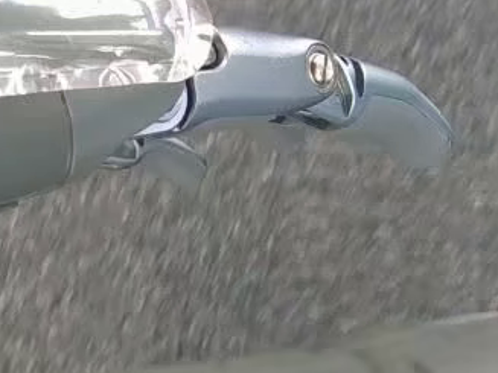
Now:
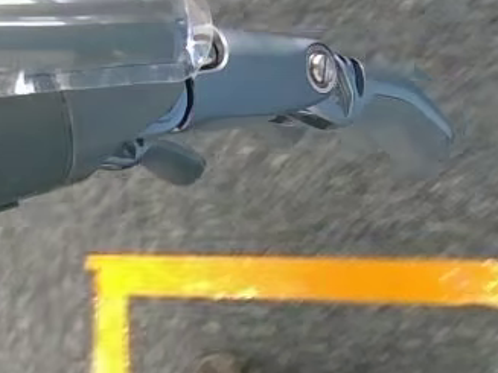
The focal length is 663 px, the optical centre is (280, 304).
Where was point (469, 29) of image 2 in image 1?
[355, 306]
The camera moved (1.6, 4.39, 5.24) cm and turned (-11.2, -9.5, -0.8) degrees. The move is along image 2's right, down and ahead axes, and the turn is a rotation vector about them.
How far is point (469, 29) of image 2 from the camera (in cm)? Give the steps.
Match in image 1: (355, 306)
Lens distortion: small
With the camera's turn undone = (355, 306) rotated by (11.2, 9.5, 0.8) degrees = (473, 174)
Shift in y = 174 − 29 = 145 px
Pixels from centre = 174 − 304 = -130 px
Depth = (focal length × move down − pixels from centre × move ahead) ÷ shift = (663 × 4.39 − (-130) × 5.24) ÷ 145 = (2910.57 − (-681.2)) ÷ 145 = 3591.77 ÷ 145 = 24.8 cm
